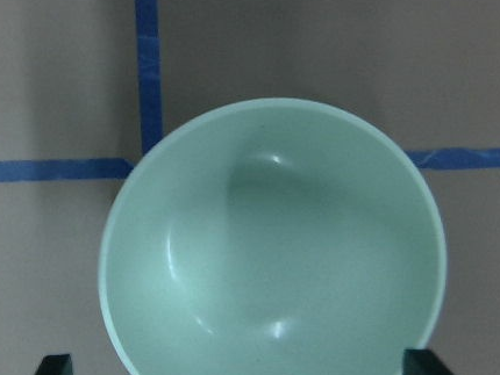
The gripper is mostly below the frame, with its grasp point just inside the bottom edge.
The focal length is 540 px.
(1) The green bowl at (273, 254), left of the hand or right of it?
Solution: Right, as far as I can tell.
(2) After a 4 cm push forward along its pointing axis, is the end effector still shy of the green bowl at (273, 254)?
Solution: Yes
